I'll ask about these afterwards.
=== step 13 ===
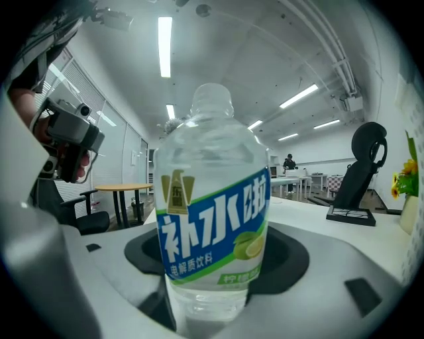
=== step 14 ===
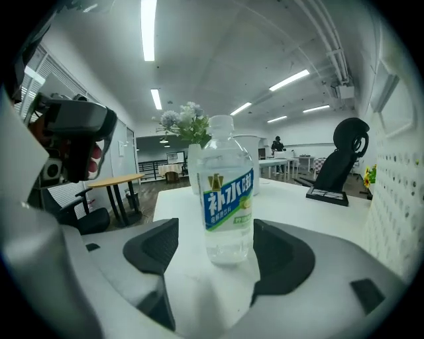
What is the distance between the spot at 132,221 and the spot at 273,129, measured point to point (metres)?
Just about 7.93 m.
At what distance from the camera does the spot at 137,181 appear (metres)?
4.05 m, roughly.
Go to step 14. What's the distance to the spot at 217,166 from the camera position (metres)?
It's roughly 0.10 m from the lens.
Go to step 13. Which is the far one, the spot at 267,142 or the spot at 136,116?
The spot at 267,142 is the more distant one.
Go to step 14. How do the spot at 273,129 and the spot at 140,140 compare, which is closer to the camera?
the spot at 140,140
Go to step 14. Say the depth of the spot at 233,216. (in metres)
About 0.11 m.
